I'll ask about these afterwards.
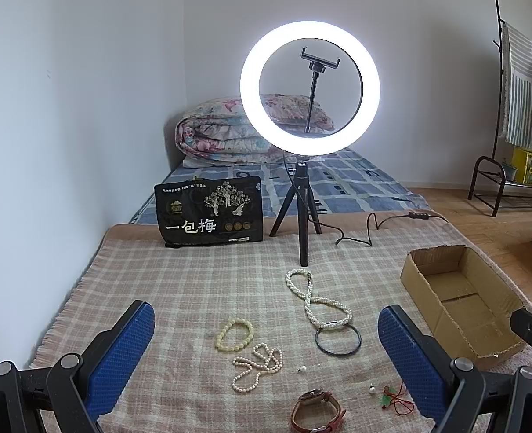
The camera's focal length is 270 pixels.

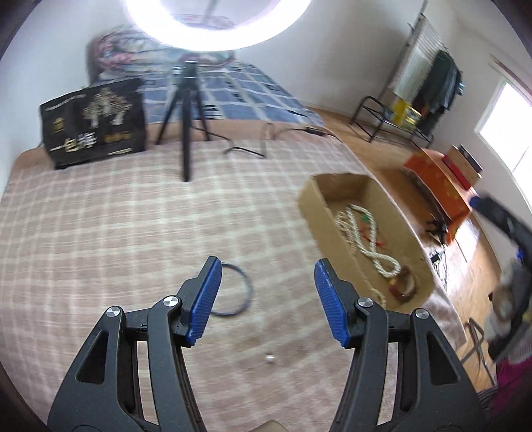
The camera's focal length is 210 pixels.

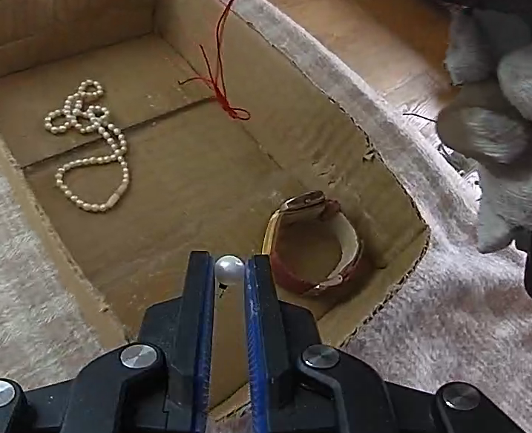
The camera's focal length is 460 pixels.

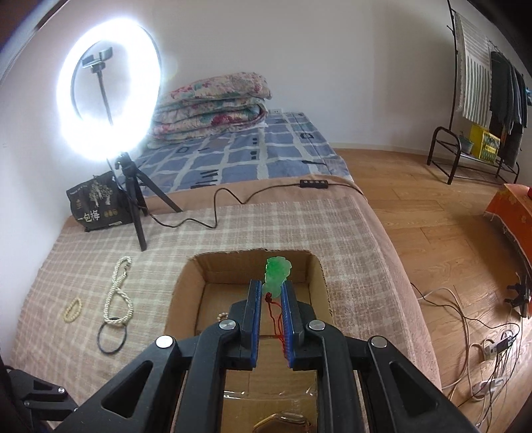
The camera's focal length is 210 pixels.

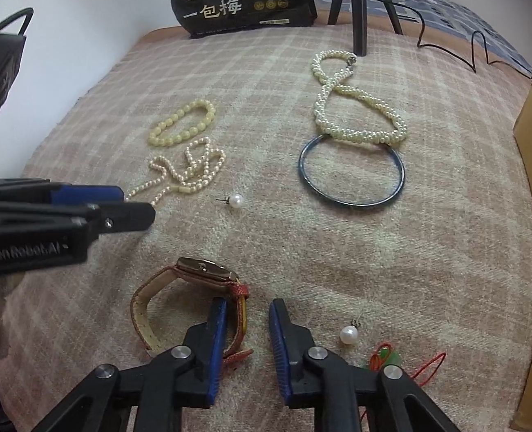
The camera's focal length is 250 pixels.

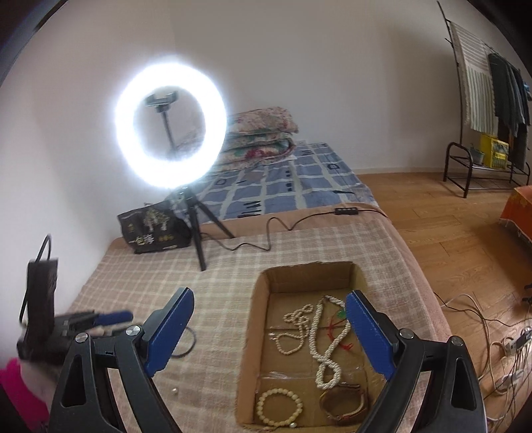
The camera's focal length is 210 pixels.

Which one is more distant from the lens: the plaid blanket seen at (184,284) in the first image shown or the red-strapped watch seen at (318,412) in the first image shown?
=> The plaid blanket
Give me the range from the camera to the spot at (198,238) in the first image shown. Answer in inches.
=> 23.4 inches
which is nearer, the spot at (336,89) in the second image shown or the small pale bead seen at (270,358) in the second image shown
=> The small pale bead seen at (270,358) in the second image shown
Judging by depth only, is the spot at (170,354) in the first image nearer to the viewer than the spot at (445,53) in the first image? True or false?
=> True
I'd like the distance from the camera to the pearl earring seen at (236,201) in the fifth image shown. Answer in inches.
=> 6.0 inches
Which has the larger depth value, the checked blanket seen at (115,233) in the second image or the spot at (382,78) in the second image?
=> The spot at (382,78) in the second image
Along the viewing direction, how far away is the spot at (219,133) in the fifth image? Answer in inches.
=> 7.6 inches
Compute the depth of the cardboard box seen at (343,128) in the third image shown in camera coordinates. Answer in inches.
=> 10.6 inches
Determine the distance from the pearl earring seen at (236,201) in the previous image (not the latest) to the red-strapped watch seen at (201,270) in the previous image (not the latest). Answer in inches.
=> 2.1 inches
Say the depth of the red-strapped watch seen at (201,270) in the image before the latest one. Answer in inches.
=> 4.5 inches
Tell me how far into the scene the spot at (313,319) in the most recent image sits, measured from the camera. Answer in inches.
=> 12.1 inches
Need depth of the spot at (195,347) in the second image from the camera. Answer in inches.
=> 7.0 inches
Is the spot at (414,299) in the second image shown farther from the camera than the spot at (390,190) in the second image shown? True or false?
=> False
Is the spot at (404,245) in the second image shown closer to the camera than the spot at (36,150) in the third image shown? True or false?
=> False
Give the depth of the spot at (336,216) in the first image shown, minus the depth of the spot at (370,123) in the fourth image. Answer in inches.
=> -24.2 inches
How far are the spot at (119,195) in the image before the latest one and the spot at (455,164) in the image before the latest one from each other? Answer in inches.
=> 9.9 inches
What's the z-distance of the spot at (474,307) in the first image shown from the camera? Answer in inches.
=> 14.7 inches
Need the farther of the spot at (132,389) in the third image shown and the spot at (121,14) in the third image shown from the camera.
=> The spot at (121,14) in the third image shown
